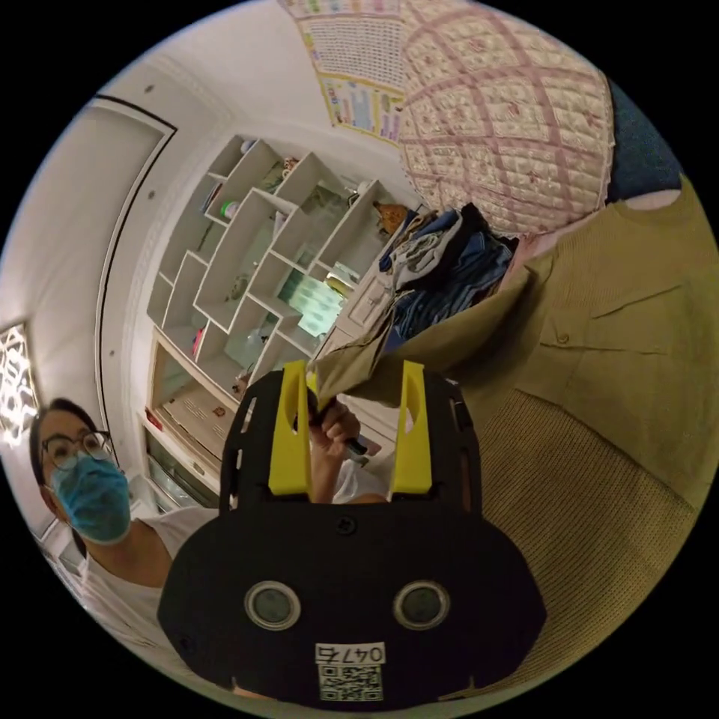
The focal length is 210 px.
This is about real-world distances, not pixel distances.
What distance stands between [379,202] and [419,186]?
3.833 feet

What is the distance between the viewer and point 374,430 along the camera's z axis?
243.5 centimetres

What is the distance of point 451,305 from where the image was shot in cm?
90.0

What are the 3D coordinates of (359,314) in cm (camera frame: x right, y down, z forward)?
(-2.6, -51.2, 197.9)

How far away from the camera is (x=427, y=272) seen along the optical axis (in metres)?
0.851

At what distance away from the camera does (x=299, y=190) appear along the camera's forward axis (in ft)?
6.942

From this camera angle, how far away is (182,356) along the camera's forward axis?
227.0 cm

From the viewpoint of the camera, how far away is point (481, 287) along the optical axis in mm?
820

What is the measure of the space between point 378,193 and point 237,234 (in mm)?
1817

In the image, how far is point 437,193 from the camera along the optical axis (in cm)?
93.0

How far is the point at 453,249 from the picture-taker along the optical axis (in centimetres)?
80.1

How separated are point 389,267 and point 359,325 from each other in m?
0.927

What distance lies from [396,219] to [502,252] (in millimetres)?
1572

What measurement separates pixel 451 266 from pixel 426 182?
2.105 ft

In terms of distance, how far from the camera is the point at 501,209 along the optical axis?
23.73 inches

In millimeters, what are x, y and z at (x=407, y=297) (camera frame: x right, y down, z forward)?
(220, -335, 966)

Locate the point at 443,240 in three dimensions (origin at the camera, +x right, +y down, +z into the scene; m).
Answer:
(0.371, -0.575, 0.819)
